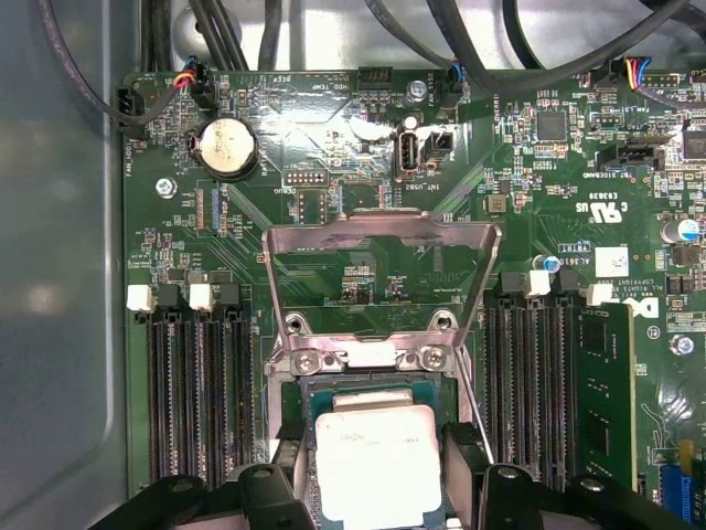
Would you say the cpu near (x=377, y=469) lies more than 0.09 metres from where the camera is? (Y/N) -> Y.
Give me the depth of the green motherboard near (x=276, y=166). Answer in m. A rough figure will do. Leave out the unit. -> 0.17
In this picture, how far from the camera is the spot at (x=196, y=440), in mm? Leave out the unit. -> 161
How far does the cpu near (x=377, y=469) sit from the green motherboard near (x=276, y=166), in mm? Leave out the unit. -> 115
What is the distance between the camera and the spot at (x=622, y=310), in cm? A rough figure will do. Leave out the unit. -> 14
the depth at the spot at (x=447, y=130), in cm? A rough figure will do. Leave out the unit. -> 17
